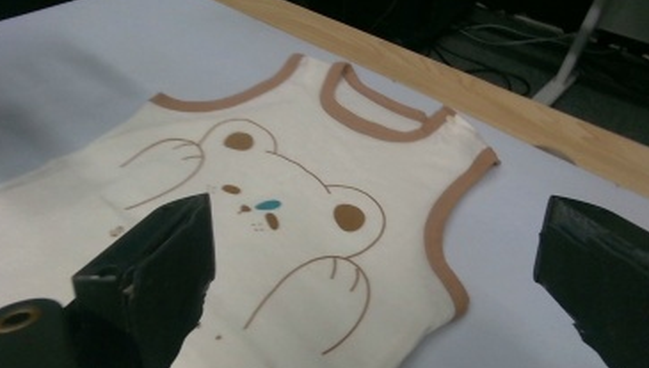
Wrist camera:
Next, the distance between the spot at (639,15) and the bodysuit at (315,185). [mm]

I get 1564 mm.

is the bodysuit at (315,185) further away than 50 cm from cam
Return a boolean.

false

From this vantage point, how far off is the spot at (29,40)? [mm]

It's roughly 419 mm from the lens.

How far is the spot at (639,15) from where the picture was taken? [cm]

Roughly 127.0 cm from the viewpoint.

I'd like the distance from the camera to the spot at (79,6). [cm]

Around 47.9 cm.

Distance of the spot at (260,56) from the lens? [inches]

Roughly 15.7 in.

